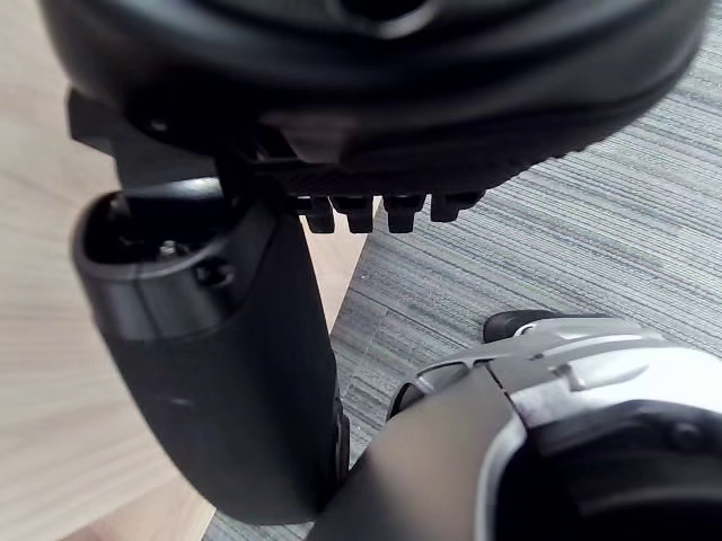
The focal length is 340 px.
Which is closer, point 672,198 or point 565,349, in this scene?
point 565,349

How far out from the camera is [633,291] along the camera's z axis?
53.3cm

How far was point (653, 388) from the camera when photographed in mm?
63

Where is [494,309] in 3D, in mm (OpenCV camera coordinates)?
(215, 59, 577)

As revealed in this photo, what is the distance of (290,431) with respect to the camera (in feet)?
0.223

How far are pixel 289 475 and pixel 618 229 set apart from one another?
0.645 meters

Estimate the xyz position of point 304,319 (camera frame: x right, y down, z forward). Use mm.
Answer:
(-13, 9, 68)

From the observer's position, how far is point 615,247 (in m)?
0.546

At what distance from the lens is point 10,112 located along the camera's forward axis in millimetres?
165

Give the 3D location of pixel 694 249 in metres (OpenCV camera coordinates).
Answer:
(0.504, -0.039, 0.520)

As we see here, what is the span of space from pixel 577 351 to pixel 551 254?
21.07 inches

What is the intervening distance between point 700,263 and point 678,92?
283 mm

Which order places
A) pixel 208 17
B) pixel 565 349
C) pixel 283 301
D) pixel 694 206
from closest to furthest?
pixel 208 17
pixel 283 301
pixel 565 349
pixel 694 206

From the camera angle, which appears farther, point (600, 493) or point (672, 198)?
point (672, 198)

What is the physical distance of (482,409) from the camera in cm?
8.7

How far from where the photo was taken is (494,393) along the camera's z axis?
0.091m

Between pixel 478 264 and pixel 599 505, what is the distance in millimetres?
550

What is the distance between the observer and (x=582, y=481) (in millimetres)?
68

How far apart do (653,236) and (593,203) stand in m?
0.100

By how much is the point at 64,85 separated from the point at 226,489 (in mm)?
225

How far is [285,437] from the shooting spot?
0.067 metres

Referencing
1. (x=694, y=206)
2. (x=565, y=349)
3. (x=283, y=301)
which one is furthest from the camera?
(x=694, y=206)

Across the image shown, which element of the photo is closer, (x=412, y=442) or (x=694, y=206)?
(x=412, y=442)
